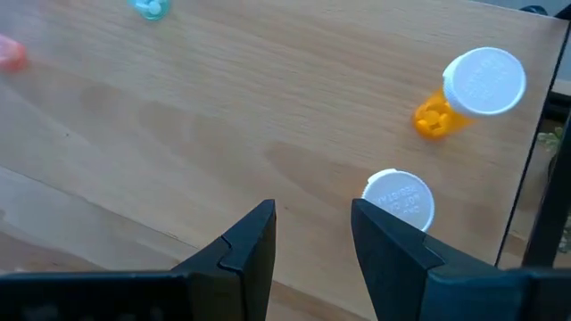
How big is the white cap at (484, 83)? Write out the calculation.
True size ≈ 2.7 cm
Opposite edges: (482, 47), (486, 115)
Apparent size = √((486 - 482)² + (115 - 47)²) = 68 px
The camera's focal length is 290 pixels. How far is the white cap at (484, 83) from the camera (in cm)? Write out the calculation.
Depth = focal length · true size / apparent size = 290 · 2.7 / 68 = 11.5 cm
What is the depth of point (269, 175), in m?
0.18
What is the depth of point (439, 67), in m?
0.17
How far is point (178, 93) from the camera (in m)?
0.20
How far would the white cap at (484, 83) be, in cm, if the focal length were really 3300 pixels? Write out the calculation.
Depth = focal length · true size / apparent size = 3300 · 2.7 / 68 = 131.0 cm
